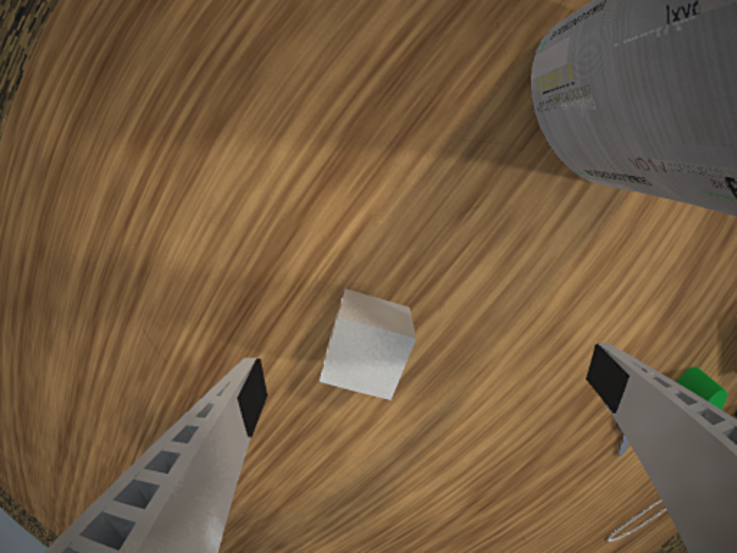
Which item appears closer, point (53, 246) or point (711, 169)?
point (711, 169)

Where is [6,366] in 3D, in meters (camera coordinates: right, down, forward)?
(-0.270, 0.067, 0.176)

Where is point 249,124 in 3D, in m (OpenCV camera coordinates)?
(-0.046, -0.059, 0.130)

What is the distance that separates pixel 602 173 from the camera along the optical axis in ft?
0.347

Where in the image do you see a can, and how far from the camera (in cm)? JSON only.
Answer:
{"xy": [644, 97], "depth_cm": 6.1}

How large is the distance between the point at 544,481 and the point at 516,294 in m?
0.134

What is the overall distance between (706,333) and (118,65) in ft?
1.119

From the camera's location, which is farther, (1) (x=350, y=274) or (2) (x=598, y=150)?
(1) (x=350, y=274)

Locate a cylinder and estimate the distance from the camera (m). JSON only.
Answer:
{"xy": [703, 386], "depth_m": 0.145}

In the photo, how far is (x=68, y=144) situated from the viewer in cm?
13.0

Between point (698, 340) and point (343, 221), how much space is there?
216mm

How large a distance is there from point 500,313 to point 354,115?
0.329 ft

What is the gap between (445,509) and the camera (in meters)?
0.194

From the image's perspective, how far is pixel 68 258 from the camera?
14.8cm

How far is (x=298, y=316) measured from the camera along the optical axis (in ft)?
0.506

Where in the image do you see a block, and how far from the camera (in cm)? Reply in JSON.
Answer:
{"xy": [369, 344], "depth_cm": 12.7}

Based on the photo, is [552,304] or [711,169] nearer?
[711,169]

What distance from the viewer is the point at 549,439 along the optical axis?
0.577ft

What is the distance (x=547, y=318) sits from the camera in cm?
15.3

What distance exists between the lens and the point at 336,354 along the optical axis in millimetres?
128
